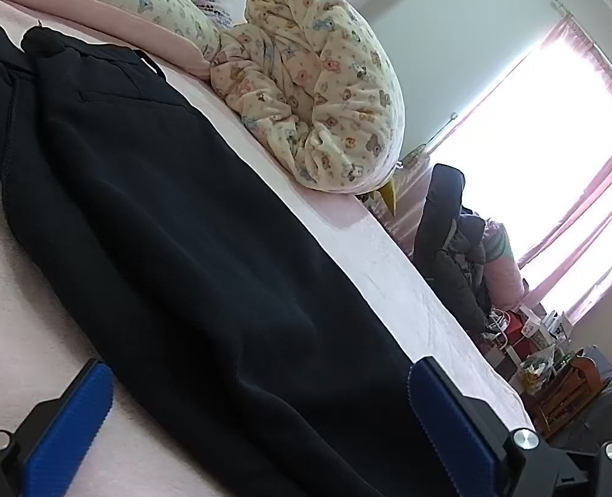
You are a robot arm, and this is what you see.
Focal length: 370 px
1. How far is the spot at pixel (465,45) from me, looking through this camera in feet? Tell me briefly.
About 7.1 ft.
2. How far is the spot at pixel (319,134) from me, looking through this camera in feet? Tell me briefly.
About 2.1 ft.
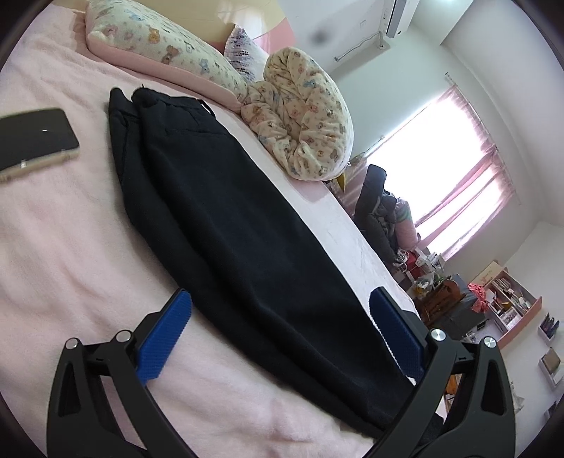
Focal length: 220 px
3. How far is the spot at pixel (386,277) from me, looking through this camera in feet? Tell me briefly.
About 3.3 ft.
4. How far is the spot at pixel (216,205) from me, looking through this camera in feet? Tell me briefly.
About 0.7 ft.
